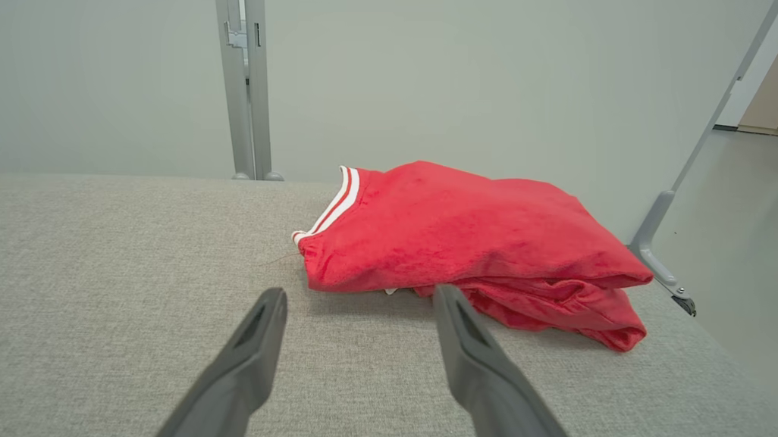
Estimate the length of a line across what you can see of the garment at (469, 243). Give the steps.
Physical size ≈ 21.5 cm
Opposite edges: (321, 214), (650, 280)
Apparent size = sqrt((650 - 321)^2 + (280 - 214)^2) = 336 px
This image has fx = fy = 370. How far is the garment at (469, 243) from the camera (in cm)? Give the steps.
Depth = focal length * physical size / apparent size = 370 * 21.5 / 336 = 23.7 cm
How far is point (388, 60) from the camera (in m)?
0.61
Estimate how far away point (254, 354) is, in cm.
8.4
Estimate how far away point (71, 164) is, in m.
0.63
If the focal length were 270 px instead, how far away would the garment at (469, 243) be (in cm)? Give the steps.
Depth = focal length * physical size / apparent size = 270 * 21.5 / 336 = 17.3 cm
